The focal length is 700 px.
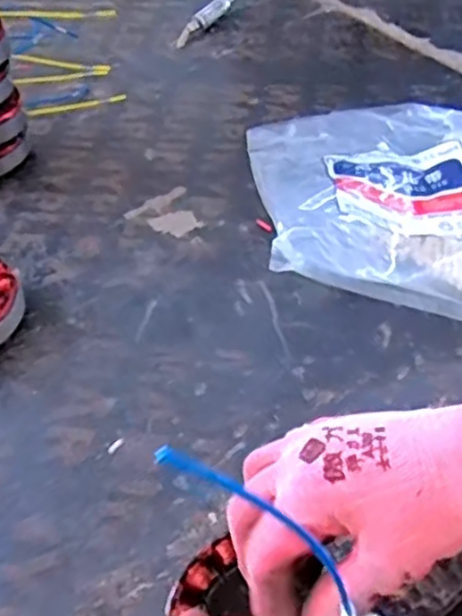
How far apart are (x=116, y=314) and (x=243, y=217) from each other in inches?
5.15

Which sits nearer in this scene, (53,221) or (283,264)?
(283,264)

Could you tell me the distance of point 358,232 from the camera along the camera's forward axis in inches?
18.16

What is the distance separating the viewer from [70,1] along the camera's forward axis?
0.84 metres

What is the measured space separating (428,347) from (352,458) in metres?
0.19

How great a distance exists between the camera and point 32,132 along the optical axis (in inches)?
25.67

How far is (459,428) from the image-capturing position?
11.10 inches

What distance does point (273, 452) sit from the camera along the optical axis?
33.6cm

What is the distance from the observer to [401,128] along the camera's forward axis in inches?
23.37

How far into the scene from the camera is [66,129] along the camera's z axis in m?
0.65

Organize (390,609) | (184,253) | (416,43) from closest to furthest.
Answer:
(390,609)
(184,253)
(416,43)

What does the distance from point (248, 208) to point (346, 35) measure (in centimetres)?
28.4

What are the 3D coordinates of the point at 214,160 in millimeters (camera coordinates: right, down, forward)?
(-14, -130, 606)

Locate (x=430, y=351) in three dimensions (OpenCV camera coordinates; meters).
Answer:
(0.131, 0.028, 0.455)

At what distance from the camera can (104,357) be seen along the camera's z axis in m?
0.47

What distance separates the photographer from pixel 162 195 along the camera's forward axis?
22.86 inches

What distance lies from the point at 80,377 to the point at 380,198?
247 mm

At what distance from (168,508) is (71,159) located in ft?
1.14

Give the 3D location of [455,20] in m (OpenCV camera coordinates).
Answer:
(0.246, -0.314, 0.735)

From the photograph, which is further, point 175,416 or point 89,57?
point 89,57

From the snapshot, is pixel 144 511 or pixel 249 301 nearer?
pixel 144 511

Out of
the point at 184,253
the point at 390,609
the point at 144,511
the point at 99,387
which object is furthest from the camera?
the point at 184,253

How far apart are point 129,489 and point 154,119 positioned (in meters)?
0.37
